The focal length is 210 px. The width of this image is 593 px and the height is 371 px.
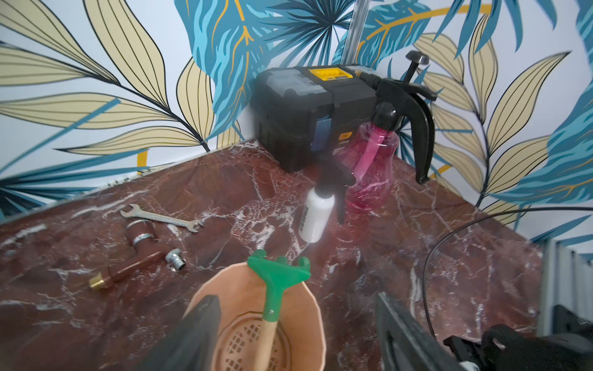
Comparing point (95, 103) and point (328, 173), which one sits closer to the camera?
point (328, 173)

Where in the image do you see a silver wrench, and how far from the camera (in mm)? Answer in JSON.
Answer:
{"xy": [161, 218], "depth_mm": 388}

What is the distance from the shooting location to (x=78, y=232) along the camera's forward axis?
0.352m

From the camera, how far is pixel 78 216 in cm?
37.0

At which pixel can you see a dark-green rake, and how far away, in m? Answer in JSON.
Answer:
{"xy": [277, 272], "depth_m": 0.231}

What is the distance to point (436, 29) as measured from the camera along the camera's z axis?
554 millimetres

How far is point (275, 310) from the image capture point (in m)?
0.226

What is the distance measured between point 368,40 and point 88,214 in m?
0.855

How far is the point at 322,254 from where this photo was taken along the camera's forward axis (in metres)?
0.400

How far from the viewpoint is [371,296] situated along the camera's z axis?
0.360 meters

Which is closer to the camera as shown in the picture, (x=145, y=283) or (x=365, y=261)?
(x=145, y=283)

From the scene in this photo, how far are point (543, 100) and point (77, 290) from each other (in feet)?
3.068

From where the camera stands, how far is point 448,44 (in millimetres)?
546

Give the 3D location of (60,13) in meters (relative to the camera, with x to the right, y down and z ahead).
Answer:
(-0.333, -0.226, 0.293)

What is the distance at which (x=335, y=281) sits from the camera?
0.368 meters

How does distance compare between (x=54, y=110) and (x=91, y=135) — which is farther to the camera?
(x=91, y=135)

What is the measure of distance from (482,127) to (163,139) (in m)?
0.810

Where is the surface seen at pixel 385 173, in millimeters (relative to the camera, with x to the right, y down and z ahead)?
(182, -21, 421)

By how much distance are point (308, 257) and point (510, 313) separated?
38.1 cm
